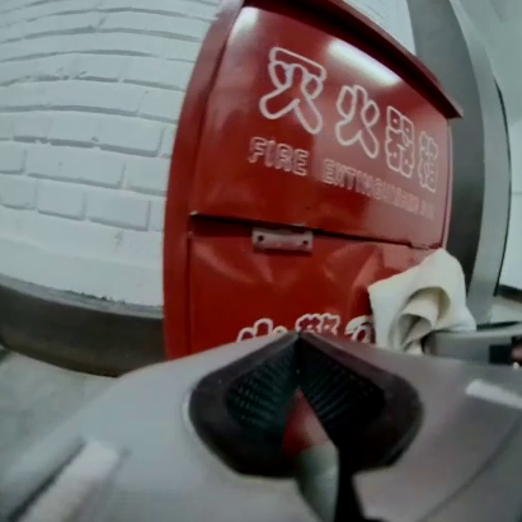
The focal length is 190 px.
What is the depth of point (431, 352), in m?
0.131
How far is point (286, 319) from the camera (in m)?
0.144
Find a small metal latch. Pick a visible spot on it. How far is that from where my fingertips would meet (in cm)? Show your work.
Where the fingertips would meet: pixel (302, 326), depth ≈ 11.0 cm
Small metal latch: pixel (280, 241), depth ≈ 13.3 cm
Forward = object depth - fingertip depth = 13.3 - 11.0 = 2.3 cm
Right of the fingertips ≈ -1.4 cm
Down from the fingertips ≈ -5.1 cm
Straight-line distance = sqrt(forward^2 + right^2 + down^2) = sqrt(2.3^2 + (-1.4)^2 + (-5.1)^2) = 5.8 cm
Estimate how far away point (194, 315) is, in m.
0.117
